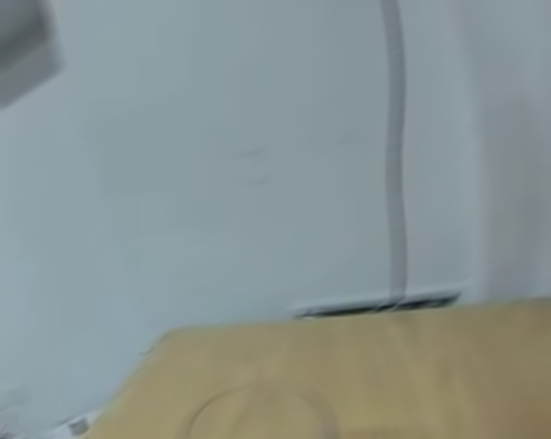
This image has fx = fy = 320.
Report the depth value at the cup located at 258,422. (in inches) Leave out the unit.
10.8
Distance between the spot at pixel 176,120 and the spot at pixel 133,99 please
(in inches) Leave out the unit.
3.8
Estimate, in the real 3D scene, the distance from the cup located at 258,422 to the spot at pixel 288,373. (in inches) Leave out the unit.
3.2
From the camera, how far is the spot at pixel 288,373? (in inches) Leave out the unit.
13.7
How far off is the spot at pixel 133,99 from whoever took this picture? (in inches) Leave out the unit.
22.5
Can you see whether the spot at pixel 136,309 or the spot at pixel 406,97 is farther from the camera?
spot at pixel 136,309
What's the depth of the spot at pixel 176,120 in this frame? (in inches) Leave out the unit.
22.6
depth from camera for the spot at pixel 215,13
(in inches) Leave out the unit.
20.9
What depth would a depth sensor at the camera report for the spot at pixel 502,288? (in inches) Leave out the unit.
20.8
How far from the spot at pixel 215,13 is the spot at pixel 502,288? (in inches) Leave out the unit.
26.6
